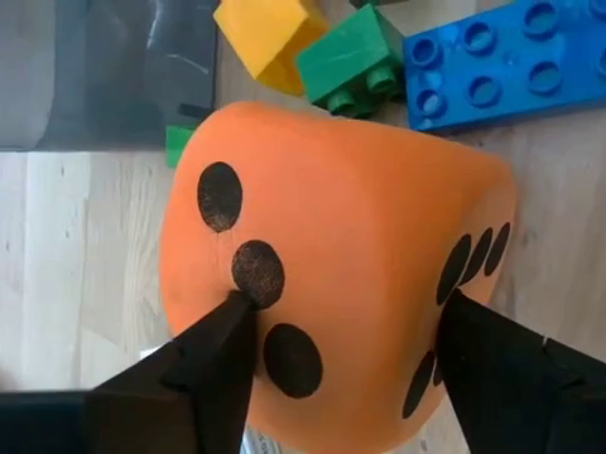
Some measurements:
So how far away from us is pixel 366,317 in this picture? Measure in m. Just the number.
0.074
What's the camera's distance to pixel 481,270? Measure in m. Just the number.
0.106
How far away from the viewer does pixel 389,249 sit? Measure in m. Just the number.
0.072
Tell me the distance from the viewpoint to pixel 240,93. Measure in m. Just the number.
0.179
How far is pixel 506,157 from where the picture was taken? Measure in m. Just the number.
0.123
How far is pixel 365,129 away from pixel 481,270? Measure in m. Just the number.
0.052
